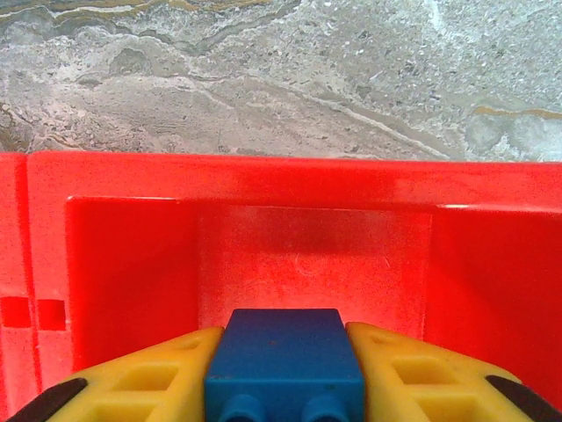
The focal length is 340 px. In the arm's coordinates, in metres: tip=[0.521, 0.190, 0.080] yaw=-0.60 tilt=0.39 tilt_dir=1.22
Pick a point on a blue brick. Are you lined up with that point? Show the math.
Blue brick: pixel (285, 356)
Spot straight below the gripper: (286, 341)
Gap right in the image ≈ 0.001 m
Gap up in the image ≈ 0.006 m, ignoring height (the point only appears below the landing spot because of the viewpoint)
Image right, in the arm's axes = (cos(yaw), sin(yaw)) = (cos(-0.60), sin(-0.60)) = (0.825, -0.565)
Image up, in the arm's axes = (-sin(yaw), cos(yaw)) = (0.565, 0.825)
Move = gap right × image right + gap up × image up = 0.001 × (0.825, -0.565) + 0.006 × (0.565, 0.825) = (0.004, 0.004) m
New position = tip + move = (0.521, 0.190) + (0.004, 0.004) = (0.525, 0.194) m
Distance to move = √(0.004² + 0.004²) = 0.006 m
Lined up (within 0.02 m)? 0.006 < 0.02, so yes
